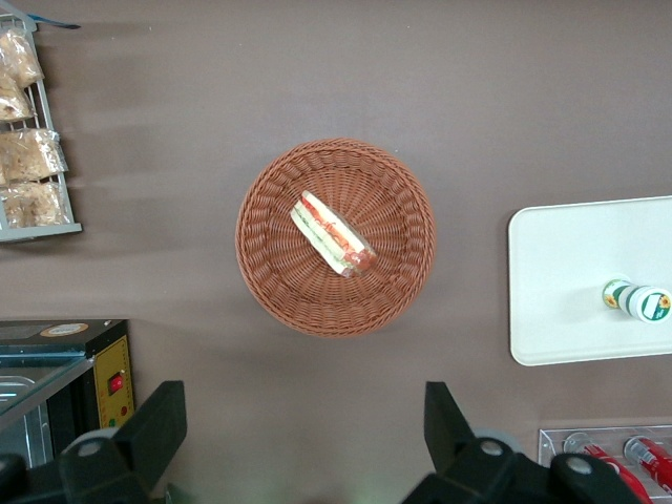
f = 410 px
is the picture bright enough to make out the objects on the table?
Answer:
yes, the lighting is soft and even enough to see everything clearly.
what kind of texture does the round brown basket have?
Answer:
a woven wicker texture
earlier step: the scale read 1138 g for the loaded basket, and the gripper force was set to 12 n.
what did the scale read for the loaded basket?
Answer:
1138 g
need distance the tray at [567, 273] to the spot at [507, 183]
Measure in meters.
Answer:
Best guess: 0.172 metres.
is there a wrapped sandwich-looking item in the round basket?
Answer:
yes, there's one lying in the basket.
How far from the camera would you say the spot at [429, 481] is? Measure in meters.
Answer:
Around 0.086 metres.
